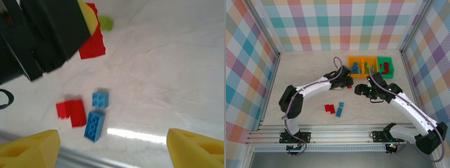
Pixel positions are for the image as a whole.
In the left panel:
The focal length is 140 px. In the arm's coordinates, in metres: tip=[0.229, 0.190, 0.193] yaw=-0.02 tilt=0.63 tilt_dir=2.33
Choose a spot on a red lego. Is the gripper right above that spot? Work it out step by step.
Red lego: at (71, 112)
Where the gripper would land: (157, 100)
Gap right in the image ≈ -0.193 m
Gap up in the image ≈ -0.037 m
Image right, in the arm's axes = (cos(yaw), sin(yaw)) = (cos(-0.02), sin(-0.02)) = (1.000, -0.020)
Image up, in the arm's axes = (-sin(yaw), cos(yaw)) = (0.020, 1.000)
Move = gap right × image right + gap up × image up = -0.193 × (1.000, -0.020) + (-0.037) × (0.020, 1.000) = (-0.194, -0.033) m
Goal = tip + move = (0.229, 0.190) + (-0.194, -0.033) = (0.035, 0.157) m
Distance to move = √((-0.194)² + (-0.033)²) = 0.197 m
Lined up (within 0.02 m)? 0.197 ≥ 0.02, so no
